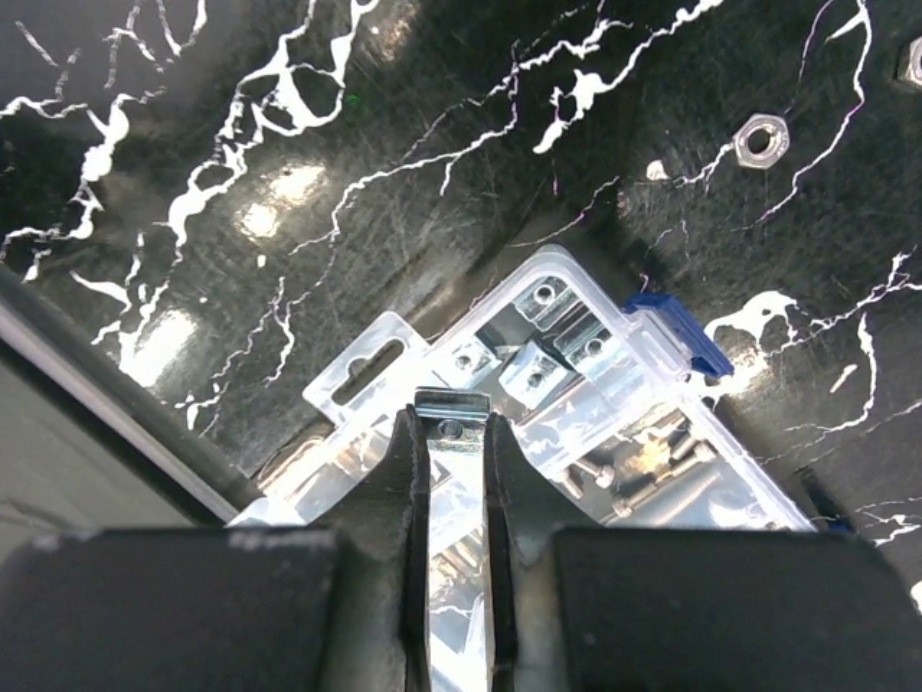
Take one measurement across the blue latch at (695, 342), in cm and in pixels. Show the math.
Physical size ≈ 3.2 cm
Opposite edges: (637, 294), (732, 373)
Apparent size = √((732 − 637)² + (373 − 294)²) = 124 px
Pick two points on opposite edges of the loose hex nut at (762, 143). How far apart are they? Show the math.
Physical size ≈ 1.4 cm
Opposite edges: (744, 124), (778, 159)
Apparent size = √((778 − 744)² + (159 − 124)²) = 49 px
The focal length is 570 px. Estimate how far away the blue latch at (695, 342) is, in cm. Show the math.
Depth = focal length × physical size / apparent size = 570 × 3.2 / 124 = 14.7 cm
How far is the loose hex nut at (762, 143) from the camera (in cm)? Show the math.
Depth = focal length × physical size / apparent size = 570 × 1.4 / 49 = 16.3 cm
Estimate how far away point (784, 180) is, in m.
0.161
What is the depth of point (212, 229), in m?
0.195
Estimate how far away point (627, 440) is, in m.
0.200
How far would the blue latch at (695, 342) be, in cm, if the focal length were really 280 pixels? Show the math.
Depth = focal length × physical size / apparent size = 280 × 3.2 / 124 = 7.2 cm
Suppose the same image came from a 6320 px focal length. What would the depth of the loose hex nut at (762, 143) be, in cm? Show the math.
Depth = focal length × physical size / apparent size = 6320 × 1.4 / 49 = 180.6 cm
